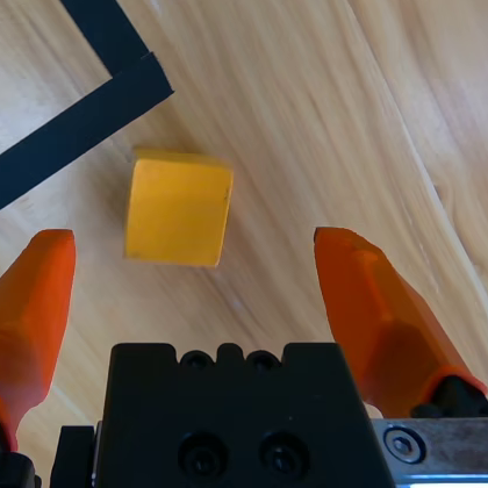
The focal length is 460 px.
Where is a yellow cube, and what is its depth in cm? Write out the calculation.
Position in the image: (179, 202)
Edges: (129, 202), (227, 214)
Size in the image = sqrt((227 - 129)**2 + (214 - 202)**2) = 99 px
Physical size ~ 3.9 cm
Distance from the camera = focal length * physical size / size in the image = 460 * 3.9 / 99 = 18.1 cm
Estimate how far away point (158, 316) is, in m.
0.23
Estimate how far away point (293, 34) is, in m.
0.20
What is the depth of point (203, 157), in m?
0.20
